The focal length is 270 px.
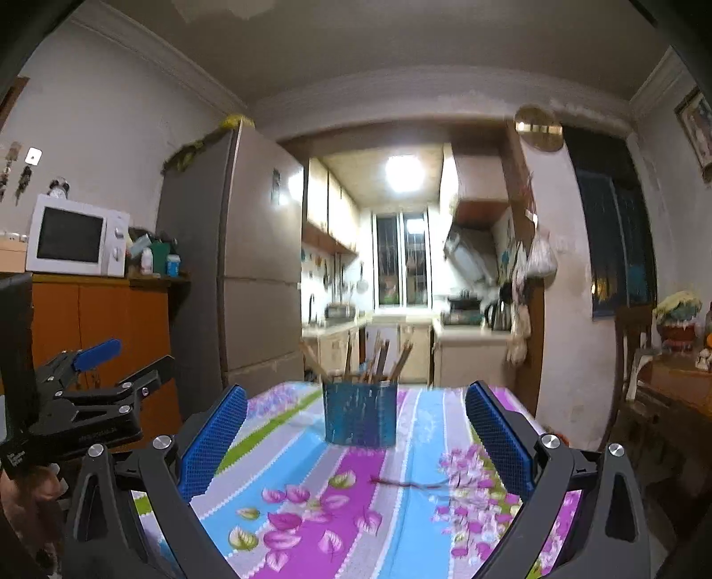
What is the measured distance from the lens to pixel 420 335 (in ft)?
9.89

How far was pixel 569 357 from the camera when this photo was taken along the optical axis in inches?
45.57

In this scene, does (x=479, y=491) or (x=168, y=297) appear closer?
(x=479, y=491)

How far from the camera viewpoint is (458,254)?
265.5 cm

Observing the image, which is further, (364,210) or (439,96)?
(364,210)

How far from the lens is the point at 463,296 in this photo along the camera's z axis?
223.0 centimetres

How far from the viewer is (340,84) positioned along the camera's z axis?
1.48 metres

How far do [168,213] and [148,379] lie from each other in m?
1.33

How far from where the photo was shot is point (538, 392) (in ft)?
3.95

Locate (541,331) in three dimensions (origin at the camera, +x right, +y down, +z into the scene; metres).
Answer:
(0.992, 0.148, 1.207)

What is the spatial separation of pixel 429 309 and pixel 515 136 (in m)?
2.59

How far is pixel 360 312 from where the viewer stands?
3.67 m

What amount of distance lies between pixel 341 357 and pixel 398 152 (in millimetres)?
1871

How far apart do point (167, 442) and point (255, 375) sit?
3.517 feet

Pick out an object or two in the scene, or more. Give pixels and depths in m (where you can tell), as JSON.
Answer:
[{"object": "orange cabinet", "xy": [103, 329]}, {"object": "grey fridge", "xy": [249, 267], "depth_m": 1.038}, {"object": "chopsticks", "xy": [378, 356]}, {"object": "dark wooden sideboard", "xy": [668, 392]}, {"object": "white microwave", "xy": [77, 235]}]

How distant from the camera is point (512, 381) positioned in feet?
4.90

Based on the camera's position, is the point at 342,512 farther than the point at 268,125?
No

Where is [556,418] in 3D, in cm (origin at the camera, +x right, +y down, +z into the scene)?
(116.6, 66.6, 116.3)
